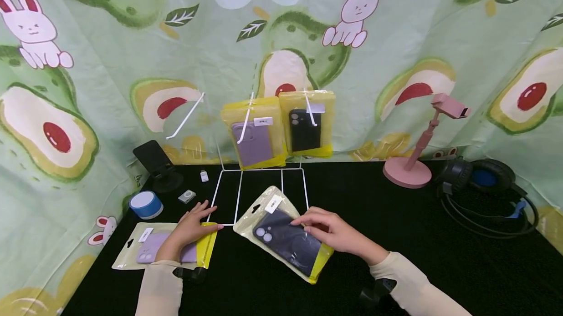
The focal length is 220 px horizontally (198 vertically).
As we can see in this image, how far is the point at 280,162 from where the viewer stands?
575mm

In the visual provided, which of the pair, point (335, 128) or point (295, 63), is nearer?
point (295, 63)

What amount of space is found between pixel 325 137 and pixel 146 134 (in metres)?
0.497

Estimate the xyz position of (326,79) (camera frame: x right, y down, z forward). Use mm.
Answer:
(104, -203, 521)

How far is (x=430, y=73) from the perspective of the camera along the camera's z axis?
0.506 metres

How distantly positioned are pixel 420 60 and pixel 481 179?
0.368 m

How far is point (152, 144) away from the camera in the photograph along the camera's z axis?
0.597 m

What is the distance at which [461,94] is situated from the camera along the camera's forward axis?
20.65 inches

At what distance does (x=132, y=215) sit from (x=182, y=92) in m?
0.387

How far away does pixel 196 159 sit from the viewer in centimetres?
70.0

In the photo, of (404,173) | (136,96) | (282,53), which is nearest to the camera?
(282,53)

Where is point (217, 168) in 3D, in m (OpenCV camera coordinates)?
(-0.200, 0.037, 0.696)

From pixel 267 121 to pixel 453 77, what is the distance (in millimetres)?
428

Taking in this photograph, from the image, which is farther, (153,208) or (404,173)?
(404,173)

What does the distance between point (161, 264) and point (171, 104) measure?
39.1 centimetres

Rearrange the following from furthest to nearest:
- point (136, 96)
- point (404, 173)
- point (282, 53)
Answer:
point (404, 173), point (136, 96), point (282, 53)

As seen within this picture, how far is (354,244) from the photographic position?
385 millimetres

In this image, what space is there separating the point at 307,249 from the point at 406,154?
1.524 ft

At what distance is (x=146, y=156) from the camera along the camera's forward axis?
0.593 m

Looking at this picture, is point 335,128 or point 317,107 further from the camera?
point 335,128

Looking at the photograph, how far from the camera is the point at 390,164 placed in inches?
26.43

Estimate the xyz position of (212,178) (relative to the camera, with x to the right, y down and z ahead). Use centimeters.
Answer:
(-21.1, 6.9, 68.5)

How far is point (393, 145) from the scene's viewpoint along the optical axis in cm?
66.4
